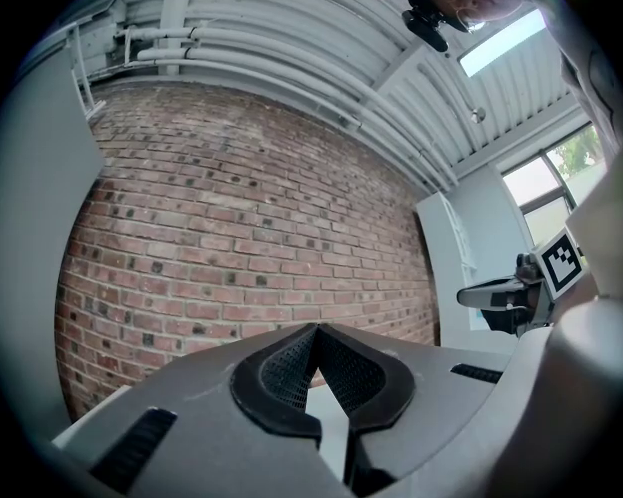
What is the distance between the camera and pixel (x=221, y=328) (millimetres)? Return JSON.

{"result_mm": 413}

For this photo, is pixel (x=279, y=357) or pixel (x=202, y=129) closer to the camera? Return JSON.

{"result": "pixel (x=279, y=357)"}

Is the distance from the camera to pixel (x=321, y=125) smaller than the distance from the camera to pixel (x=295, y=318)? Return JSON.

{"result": false}

